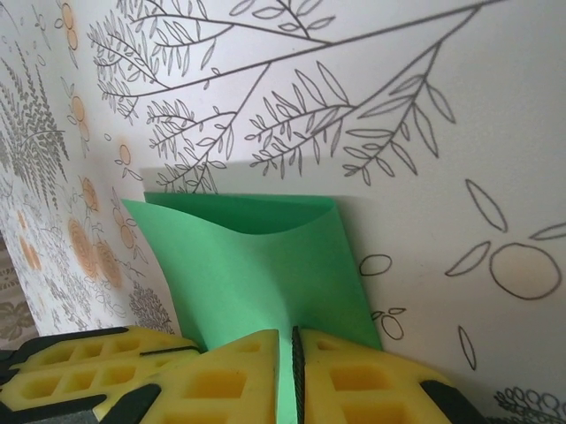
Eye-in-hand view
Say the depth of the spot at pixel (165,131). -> 10.9 cm.
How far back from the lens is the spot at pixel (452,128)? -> 5.3 cm.
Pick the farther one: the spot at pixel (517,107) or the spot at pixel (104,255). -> The spot at pixel (104,255).
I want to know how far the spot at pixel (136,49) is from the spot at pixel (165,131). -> 2.7 cm.
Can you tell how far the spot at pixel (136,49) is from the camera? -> 10.7 cm.
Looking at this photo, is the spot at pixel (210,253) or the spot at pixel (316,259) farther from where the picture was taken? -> The spot at pixel (210,253).
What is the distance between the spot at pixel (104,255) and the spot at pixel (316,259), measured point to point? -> 15.5 cm.
